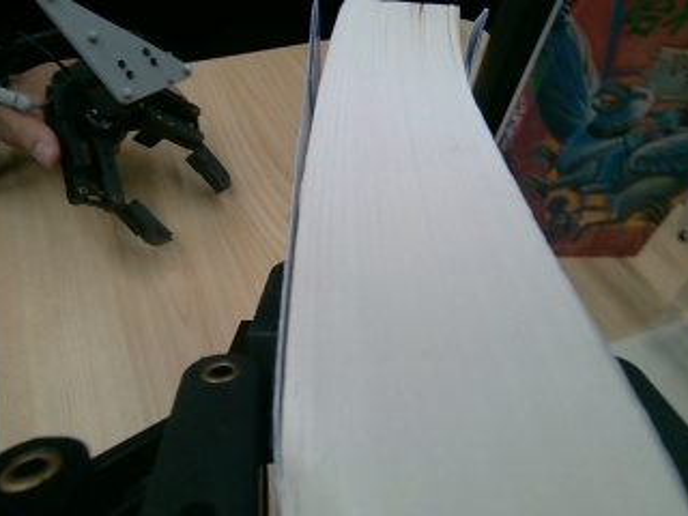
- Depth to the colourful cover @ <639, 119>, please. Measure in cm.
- 29.0 centimeters.
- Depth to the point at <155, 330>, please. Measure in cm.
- 33.0 centimeters.
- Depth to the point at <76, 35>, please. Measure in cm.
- 27.8 centimeters.
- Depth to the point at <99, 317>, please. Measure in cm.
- 33.2 centimeters.
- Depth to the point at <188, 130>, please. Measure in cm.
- 37.5 centimeters.
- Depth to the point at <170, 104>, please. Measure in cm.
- 36.4 centimeters.
